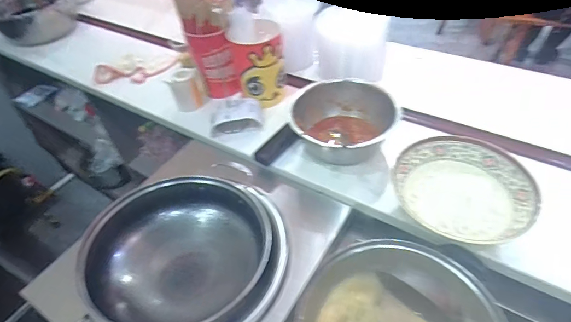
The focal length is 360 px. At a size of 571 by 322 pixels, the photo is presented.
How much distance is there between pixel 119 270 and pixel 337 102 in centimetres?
53.2

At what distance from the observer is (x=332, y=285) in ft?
1.930

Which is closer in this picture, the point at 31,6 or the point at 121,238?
the point at 121,238

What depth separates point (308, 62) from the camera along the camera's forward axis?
953mm

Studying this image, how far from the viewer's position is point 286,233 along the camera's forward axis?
2.088 ft

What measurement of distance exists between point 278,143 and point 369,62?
33.7cm

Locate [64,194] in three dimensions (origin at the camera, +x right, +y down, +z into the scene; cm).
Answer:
(-112.9, 17.2, 181.7)

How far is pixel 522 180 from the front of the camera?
55.6 cm

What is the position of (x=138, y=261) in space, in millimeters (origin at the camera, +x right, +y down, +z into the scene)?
(-260, 178, 630)

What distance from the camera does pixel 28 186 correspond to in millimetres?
1687

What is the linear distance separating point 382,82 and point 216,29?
1.380 feet

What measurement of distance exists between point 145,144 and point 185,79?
567 mm

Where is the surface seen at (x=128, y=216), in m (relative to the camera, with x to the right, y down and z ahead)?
(-0.280, 0.099, 0.634)

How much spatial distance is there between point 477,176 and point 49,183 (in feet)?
6.525

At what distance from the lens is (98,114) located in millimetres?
1248

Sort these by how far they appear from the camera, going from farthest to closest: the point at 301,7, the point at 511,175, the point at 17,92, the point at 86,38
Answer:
the point at 17,92, the point at 86,38, the point at 301,7, the point at 511,175

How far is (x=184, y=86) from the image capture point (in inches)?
33.43

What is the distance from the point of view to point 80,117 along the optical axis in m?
1.605

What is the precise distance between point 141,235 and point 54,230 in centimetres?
129.0

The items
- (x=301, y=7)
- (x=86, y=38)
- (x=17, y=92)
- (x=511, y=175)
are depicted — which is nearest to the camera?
(x=511, y=175)

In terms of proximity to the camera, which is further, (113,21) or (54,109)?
(54,109)

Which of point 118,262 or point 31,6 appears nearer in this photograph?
point 118,262

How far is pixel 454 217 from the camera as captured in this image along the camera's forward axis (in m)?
0.555
